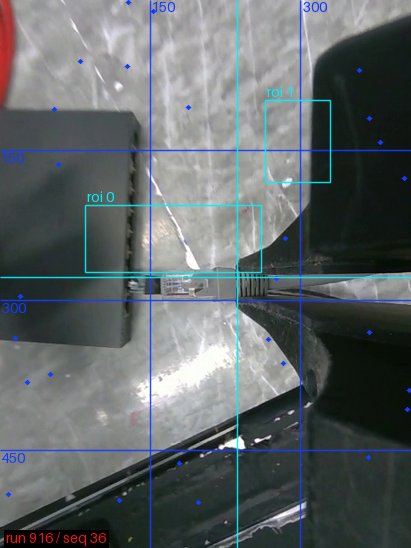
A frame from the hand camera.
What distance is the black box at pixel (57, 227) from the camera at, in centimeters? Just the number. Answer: 24.1
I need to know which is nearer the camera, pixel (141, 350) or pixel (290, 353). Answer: pixel (290, 353)
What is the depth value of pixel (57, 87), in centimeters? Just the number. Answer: 26.4
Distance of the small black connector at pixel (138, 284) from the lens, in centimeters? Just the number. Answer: 24.7
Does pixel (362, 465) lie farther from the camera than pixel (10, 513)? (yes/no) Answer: No.
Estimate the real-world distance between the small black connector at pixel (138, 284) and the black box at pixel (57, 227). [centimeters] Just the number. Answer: 6.6
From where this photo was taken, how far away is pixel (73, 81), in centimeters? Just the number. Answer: 26.3
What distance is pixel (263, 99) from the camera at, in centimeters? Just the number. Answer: 25.6
